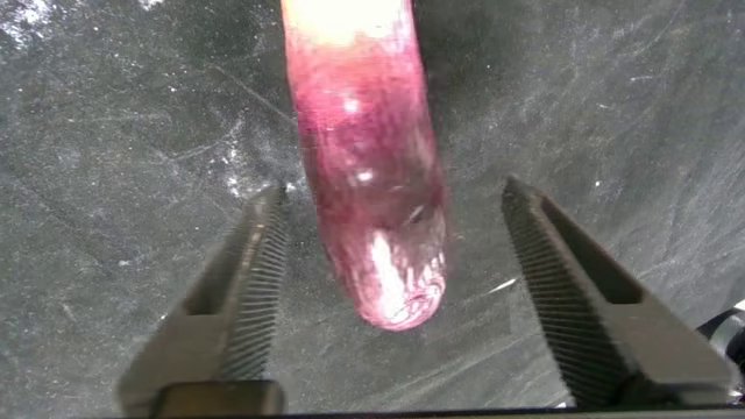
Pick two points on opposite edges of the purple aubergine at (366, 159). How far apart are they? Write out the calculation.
True size ≈ 3.6 cm
Edges: (306, 171), (436, 147)
Size in pixels = √((436 - 306)² + (171 - 147)²) = 132 px
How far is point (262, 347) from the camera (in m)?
0.088
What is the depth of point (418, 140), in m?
0.097
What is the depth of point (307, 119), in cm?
9.5
